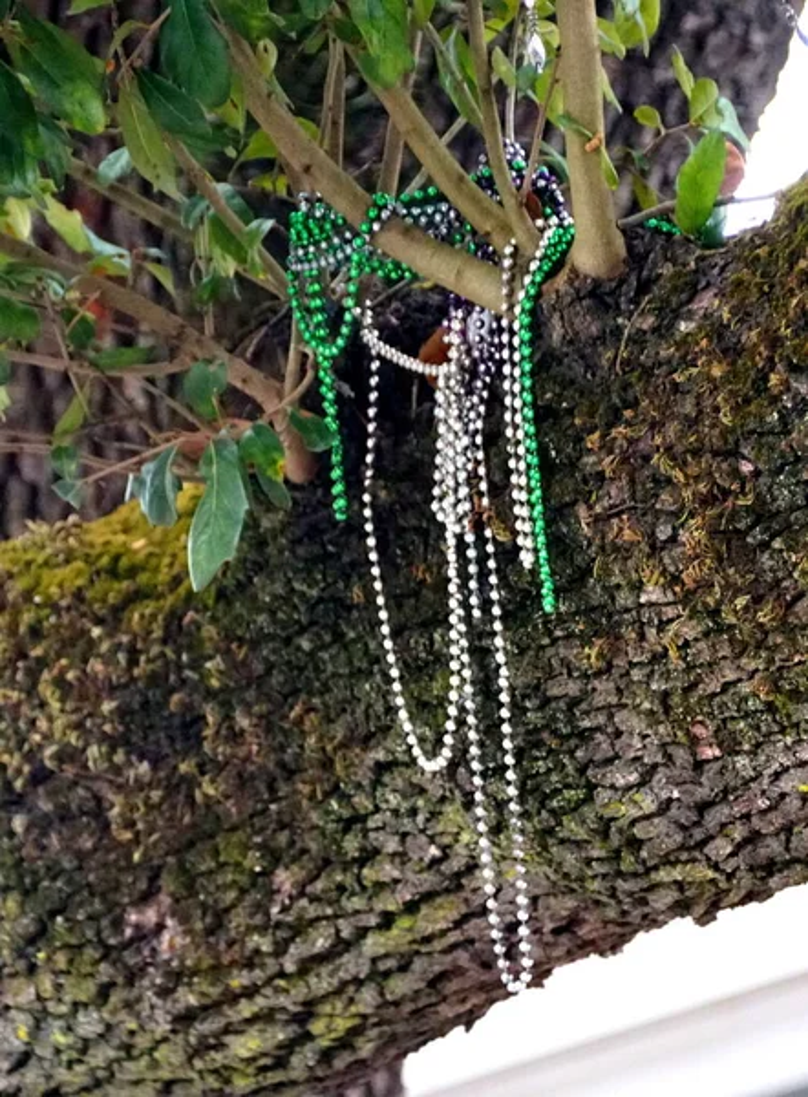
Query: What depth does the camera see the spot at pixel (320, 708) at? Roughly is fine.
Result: It's roughly 0.98 m from the lens.
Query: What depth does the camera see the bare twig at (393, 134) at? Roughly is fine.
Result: It's roughly 0.97 m from the lens.
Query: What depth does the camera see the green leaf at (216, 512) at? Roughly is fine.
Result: It's roughly 0.84 m from the lens.
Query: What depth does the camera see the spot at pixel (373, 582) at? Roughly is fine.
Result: It's roughly 0.97 m from the lens.
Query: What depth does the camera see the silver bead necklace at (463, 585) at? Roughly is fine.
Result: It's roughly 0.93 m from the lens.
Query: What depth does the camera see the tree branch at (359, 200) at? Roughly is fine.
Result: It's roughly 0.90 m from the lens.
